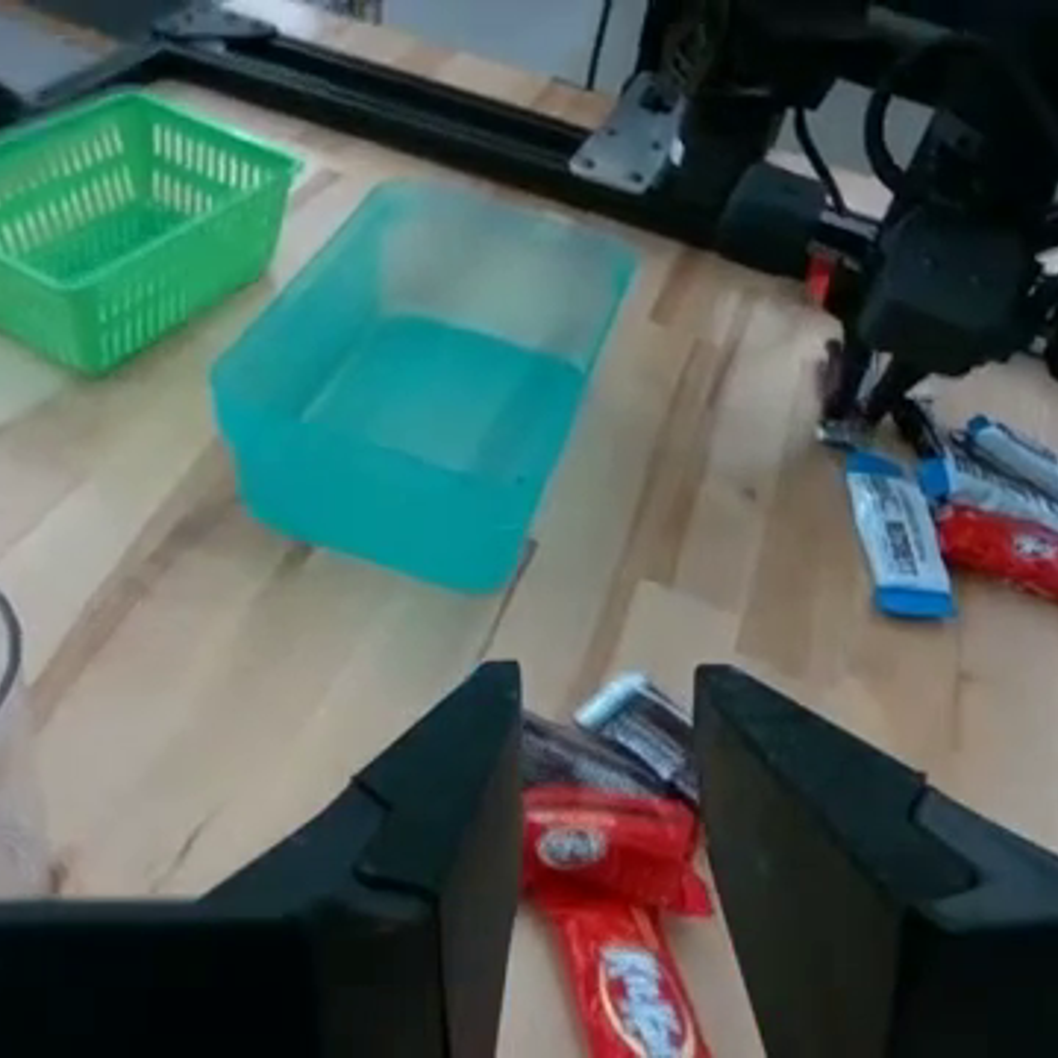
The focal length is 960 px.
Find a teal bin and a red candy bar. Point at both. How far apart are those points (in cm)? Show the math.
Teal bin: pixel (404, 377), depth ≈ 44.9 cm
Red candy bar: pixel (630, 1000), depth ≈ 25.7 cm
Offset across the image ≈ 21.8 cm
Depth offset = 44.9 − 25.7 = 19.2 cm
Distance = √(offset across the image² + depth offset²) = √(21.8² + 19.2²) = 29.0 cm
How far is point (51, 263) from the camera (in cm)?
46.4
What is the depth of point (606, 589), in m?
0.379
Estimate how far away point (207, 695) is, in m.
0.318
